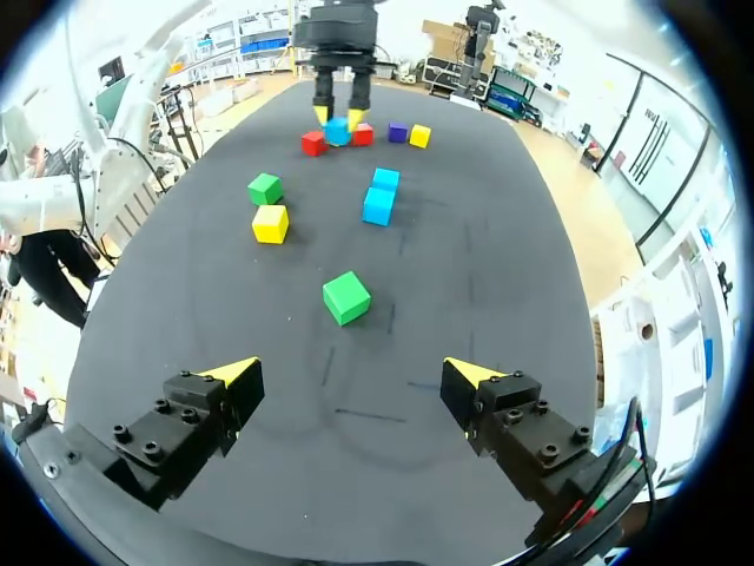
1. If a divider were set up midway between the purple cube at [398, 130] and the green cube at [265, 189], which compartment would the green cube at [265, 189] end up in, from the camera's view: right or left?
Left.
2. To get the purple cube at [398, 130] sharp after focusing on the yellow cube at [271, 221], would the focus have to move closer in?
No.
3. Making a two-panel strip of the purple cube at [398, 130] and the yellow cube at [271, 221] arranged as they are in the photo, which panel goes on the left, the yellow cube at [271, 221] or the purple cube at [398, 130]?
The yellow cube.
